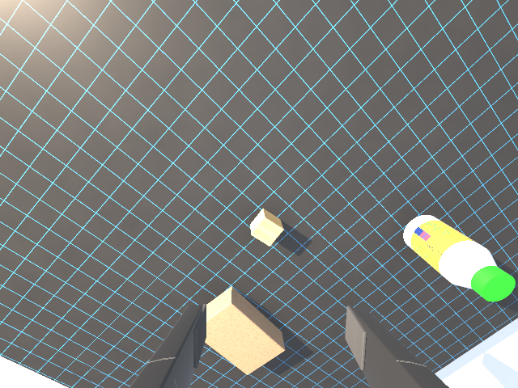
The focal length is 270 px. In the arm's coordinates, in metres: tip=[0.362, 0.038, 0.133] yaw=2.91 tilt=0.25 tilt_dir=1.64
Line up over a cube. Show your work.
Cube: at (266, 227)
Going straight down, the gripper lands at: (253, 187)
Gap right in the picture ≈ 0.013 m
Gap up in the picture ≈ -0.038 m
Picture right, in the arm's axes = (cos(yaw), sin(yaw)) = (cos(2.91), sin(2.91)) = (-0.973, 0.230)
Picture up, in the arm's axes = (-sin(yaw), cos(yaw)) = (-0.230, -0.973)
Move = gap right × picture right + gap up × picture up = 0.013 × (-0.973, 0.230) + (-0.038) × (-0.230, -0.973) = (-0.004, 0.040) m
New position = tip + move = (0.362, 0.038) + (-0.004, 0.040) = (0.358, 0.078) m
Length of the move = √((-0.004)² + 0.040²) = 0.040 m
Lined up to begin with (within 0.02 m)? 0.040 ≥ 0.02, so no
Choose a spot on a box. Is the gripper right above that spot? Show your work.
Box: at (241, 332)
Going straight down, the gripper lands at: (253, 187)
Gap right in the picture ≈ -0.014 m
Gap up in the picture ≈ -0.181 m
Picture right, in the arm's axes = (cos(yaw), sin(yaw)) = (cos(2.91), sin(2.91)) = (-0.973, 0.230)
Picture up, in the arm's axes = (-sin(yaw), cos(yaw)) = (-0.230, -0.973)
Move = gap right × picture right + gap up × picture up = -0.014 × (-0.973, 0.230) + (-0.181) × (-0.230, -0.973) = (0.055, 0.173) m
New position = tip + move = (0.362, 0.038) + (0.055, 0.173) = (0.417, 0.211) m
Length of the move = √(0.055² + 0.173²) = 0.182 m
Lined up (within 0.02 m)? 0.182 ≥ 0.02, so no
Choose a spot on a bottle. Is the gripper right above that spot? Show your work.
Bottle: at (458, 258)
Going straight down, the gripper lands at: (253, 187)
Gap right in the picture ≈ 0.197 m
Gap up in the picture ≈ -0.048 m
Picture right, in the arm's axes = (cos(yaw), sin(yaw)) = (cos(2.91), sin(2.91)) = (-0.973, 0.230)
Picture up, in the arm's axes = (-sin(yaw), cos(yaw)) = (-0.230, -0.973)
Move = gap right × picture right + gap up × picture up = 0.197 × (-0.973, 0.230) + (-0.048) × (-0.230, -0.973) = (-0.181, 0.092) m
New position = tip + move = (0.362, 0.038) + (-0.181, 0.092) = (0.181, 0.130) m
Length of the move = √((-0.181)² + 0.092²) = 0.203 m
Lined up (within 0.02 m)? 0.203 ≥ 0.02, so no
